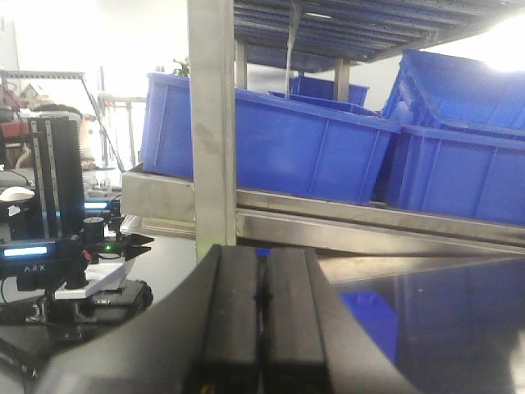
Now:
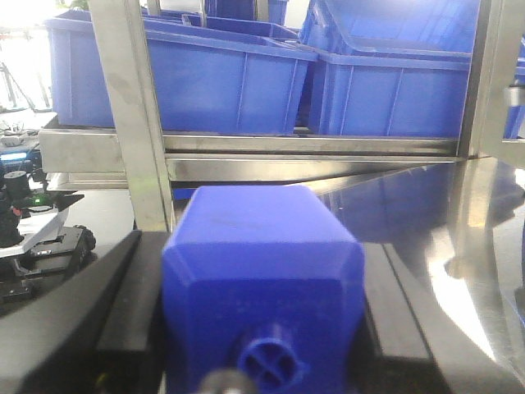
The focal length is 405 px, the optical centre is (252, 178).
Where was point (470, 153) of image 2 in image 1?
out of view
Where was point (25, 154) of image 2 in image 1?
[106, 204]
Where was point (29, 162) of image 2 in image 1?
[108, 212]
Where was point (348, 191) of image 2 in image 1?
[428, 273]
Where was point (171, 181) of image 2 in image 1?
[237, 237]
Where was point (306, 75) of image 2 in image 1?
[387, 147]
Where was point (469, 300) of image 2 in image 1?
out of view
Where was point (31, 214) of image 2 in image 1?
[100, 261]
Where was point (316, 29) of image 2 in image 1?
[400, 105]
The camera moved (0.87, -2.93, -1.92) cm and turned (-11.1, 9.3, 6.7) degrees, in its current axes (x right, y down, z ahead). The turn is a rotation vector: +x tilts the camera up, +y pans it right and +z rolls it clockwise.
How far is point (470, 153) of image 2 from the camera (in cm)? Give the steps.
Match in image 1: out of view, so can't triangulate
Depth ≈ 76.5 cm
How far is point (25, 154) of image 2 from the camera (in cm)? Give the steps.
Match in image 1: (106, 204)
Lens distortion: small
Corrected for the turn = (106, 204) rotated by (11.1, -9.3, -6.7) degrees = (26, 147)
Disparity in y = 147 - 154 = -7 px, too small to triangulate
Depth ≈ 153.4 cm
